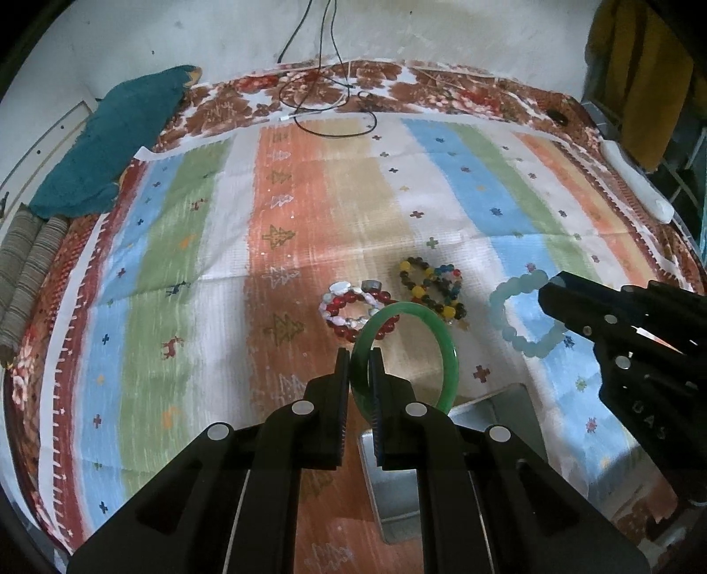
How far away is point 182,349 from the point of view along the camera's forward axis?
0.25 m

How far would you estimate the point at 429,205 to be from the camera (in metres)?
0.38

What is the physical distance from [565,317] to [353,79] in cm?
83.1

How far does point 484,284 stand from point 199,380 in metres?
0.34

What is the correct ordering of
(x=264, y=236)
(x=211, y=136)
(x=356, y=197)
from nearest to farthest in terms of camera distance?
(x=264, y=236)
(x=356, y=197)
(x=211, y=136)

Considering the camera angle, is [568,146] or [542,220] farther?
[568,146]

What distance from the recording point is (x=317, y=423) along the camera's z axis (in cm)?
7.4

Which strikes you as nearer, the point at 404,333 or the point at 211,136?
the point at 404,333

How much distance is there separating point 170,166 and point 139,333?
0.40 meters

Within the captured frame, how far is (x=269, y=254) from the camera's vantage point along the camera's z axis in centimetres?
31.9

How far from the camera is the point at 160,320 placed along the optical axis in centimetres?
26.5

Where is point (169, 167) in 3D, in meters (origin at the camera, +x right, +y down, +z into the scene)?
(-0.408, -0.269, 0.439)

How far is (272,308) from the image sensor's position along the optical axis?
11.05 inches

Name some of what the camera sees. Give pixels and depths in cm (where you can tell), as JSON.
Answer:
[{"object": "grey metal box", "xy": [398, 477], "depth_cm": 19.7}, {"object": "floral sheet", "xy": [442, 88], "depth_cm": 63.9}, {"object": "striped cloth", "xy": [309, 212], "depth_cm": 35.9}, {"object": "green bangle", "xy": [446, 353]}, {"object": "teal cushion", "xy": [111, 141]}, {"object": "black cable", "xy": [327, 119]}]

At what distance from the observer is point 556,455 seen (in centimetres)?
19.1

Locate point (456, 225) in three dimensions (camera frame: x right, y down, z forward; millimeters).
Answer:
(137, -92, 356)

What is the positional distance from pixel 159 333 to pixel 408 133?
570 mm

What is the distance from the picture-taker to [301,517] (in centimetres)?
16.8
